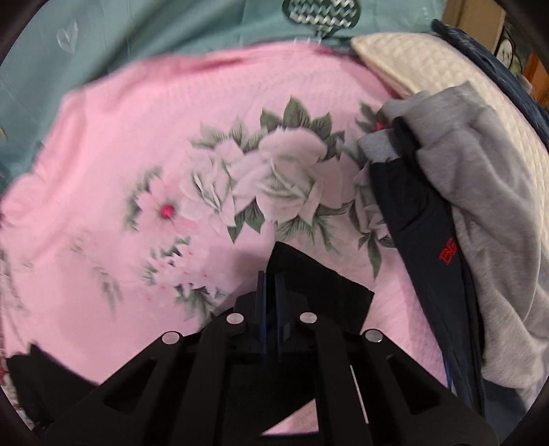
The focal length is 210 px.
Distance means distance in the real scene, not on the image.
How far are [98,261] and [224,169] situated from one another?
6.80 inches

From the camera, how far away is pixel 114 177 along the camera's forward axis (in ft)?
0.648

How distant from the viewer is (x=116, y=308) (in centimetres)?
15.6

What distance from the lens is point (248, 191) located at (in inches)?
7.42

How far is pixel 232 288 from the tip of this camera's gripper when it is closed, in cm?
5.0

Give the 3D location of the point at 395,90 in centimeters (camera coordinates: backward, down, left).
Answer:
(-21.3, -18.6, -17.1)

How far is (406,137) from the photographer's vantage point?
158 millimetres

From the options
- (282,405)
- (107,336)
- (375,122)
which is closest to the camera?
(282,405)

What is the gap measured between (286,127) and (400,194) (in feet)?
0.439

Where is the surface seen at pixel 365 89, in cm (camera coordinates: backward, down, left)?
(-22.7, -18.7, -12.8)

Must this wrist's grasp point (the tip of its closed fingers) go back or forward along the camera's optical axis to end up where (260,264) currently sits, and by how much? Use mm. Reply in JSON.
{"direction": "forward", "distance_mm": 40}

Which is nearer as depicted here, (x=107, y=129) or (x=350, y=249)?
(x=350, y=249)

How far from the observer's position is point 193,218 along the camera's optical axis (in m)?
0.182

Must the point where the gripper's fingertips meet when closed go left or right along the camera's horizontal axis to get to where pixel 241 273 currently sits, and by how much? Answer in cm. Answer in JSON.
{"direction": "left", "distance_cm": 2.6}

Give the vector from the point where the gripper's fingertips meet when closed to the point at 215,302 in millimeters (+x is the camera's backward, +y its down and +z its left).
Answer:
(-30, 26, 47)

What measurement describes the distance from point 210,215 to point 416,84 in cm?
29.4

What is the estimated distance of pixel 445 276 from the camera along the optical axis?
134 millimetres

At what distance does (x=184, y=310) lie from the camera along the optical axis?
157 mm

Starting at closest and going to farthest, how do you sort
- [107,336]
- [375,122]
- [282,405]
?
1. [282,405]
2. [107,336]
3. [375,122]

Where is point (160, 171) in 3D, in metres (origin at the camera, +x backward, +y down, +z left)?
(-0.198, -0.056, 0.118)

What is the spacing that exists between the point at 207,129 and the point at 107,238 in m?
0.165

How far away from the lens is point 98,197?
192 millimetres

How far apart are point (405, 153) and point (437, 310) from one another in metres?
0.149

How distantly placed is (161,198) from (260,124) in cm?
13.0

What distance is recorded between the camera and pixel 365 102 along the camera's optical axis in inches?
8.61

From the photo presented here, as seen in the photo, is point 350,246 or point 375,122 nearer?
point 350,246

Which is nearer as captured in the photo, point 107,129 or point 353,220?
point 353,220
